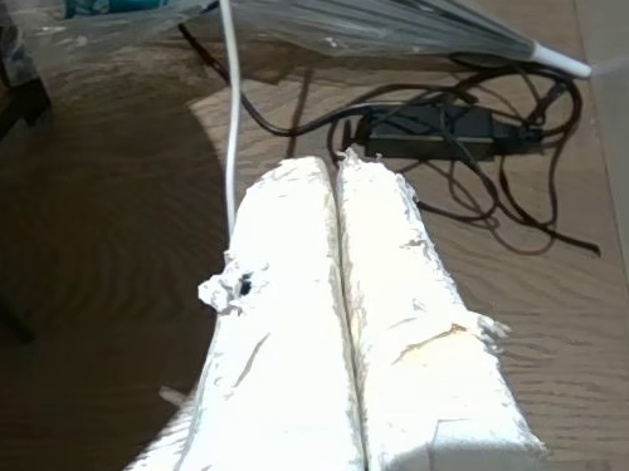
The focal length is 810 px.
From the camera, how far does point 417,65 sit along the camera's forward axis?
2.581ft

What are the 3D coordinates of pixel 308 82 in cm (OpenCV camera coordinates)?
(-0.8, -14.7, 77.8)

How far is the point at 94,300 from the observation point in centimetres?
70.3

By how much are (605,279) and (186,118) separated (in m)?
0.41

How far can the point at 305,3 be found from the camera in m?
0.70

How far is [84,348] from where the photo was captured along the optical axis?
2.265ft

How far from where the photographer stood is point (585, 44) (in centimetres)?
80.6

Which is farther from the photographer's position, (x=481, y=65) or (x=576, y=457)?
(x=481, y=65)

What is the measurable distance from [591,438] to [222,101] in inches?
17.60

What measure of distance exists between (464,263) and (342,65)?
0.22 metres

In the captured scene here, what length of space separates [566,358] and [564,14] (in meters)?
0.35

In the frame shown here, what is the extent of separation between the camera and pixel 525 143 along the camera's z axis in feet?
2.53

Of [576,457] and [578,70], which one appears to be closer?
[576,457]

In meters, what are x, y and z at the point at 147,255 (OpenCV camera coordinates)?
(-0.152, 0.018, 0.720)

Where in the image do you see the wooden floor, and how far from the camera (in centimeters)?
[58, 280], 70.5 centimeters

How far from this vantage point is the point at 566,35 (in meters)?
0.82

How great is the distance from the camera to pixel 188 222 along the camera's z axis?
734mm
